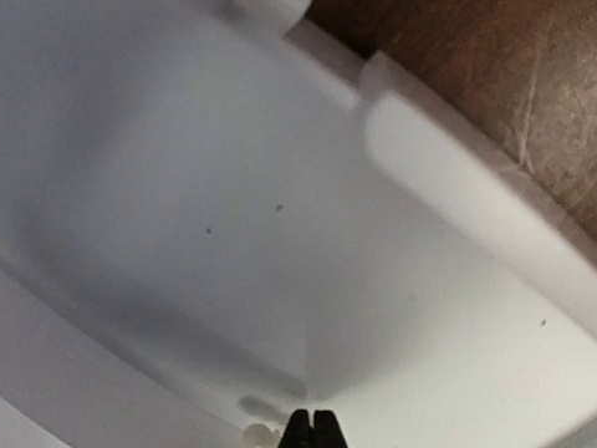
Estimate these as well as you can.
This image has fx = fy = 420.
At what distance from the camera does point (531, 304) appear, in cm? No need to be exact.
8
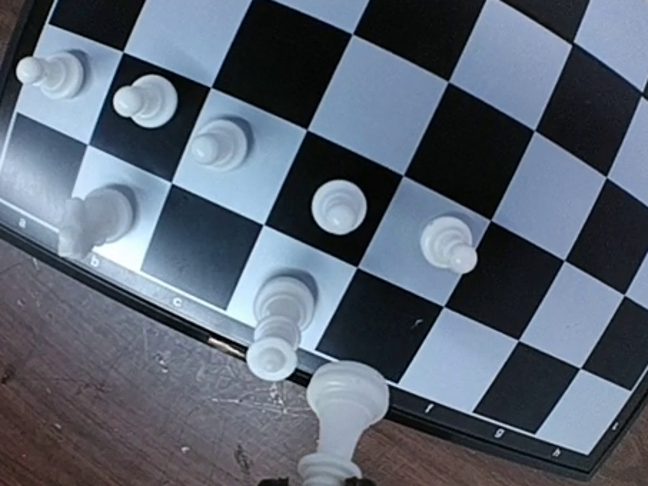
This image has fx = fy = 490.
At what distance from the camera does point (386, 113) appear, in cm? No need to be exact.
14
